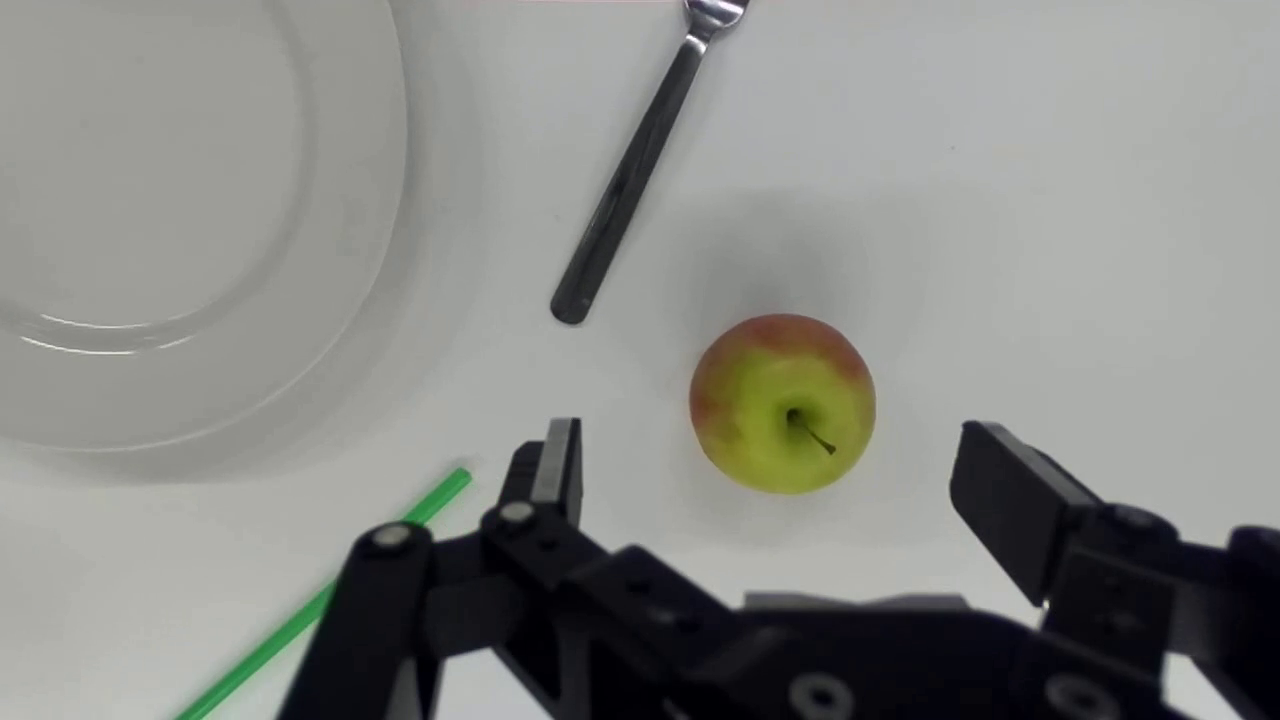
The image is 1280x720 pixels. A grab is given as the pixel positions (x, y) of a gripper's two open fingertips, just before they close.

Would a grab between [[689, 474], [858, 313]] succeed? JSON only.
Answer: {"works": true}

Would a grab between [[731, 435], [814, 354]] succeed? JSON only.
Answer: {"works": false, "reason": "too_narrow"}

